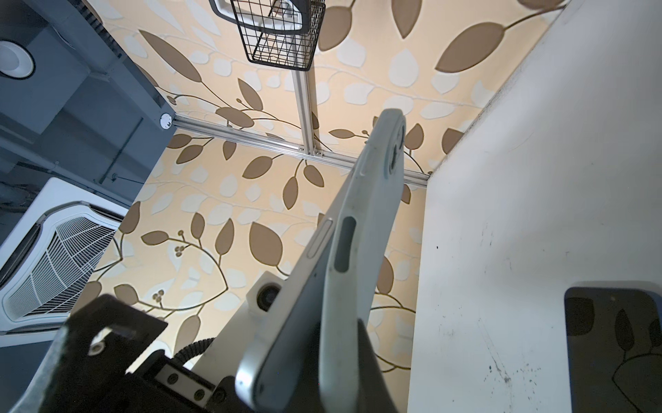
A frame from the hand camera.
I need to know which is nearer the camera, the pale grey-blue phone case at 361,233 or the surface at 541,288.
=> the pale grey-blue phone case at 361,233
I need to know which is nearer the camera, the surface at 605,337 or the surface at 213,161.
=> the surface at 605,337
I need to know which is nearer the camera, the surface at 526,34 or the surface at 103,298.
=> the surface at 103,298
I need to know which is nearer the camera, the surface at 325,126 or the surface at 464,129.
=> the surface at 464,129
Let me check the distance from the surface at 605,337 to the surface at 325,126.
=> 65.3 cm
